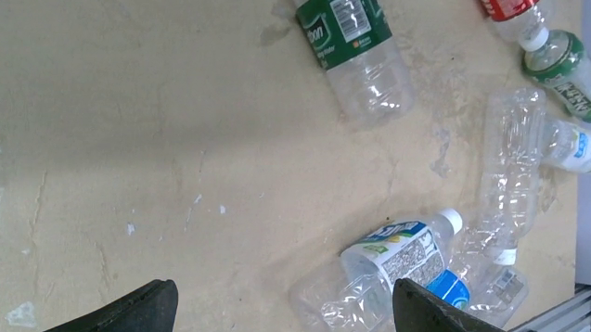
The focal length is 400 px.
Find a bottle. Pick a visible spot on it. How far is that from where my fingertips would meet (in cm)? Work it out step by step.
Where the fingertips would meet: pixel (283, 286), depth ≈ 14.8 cm
Bottle: pixel (342, 21), depth ≈ 30.8 cm
Forward = object depth - fingertip depth = 30.8 - 14.8 = 16.0 cm
Right of the fingertips ≈ 3.8 cm
Down from the fingertips ≈ -17.9 cm
Total distance = √(forward² + right² + down²) = √(16.0² + 3.8² + (-17.9)²) = 24.3 cm
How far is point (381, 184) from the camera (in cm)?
41.7
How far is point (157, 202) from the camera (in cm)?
29.6
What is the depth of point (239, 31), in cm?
31.9
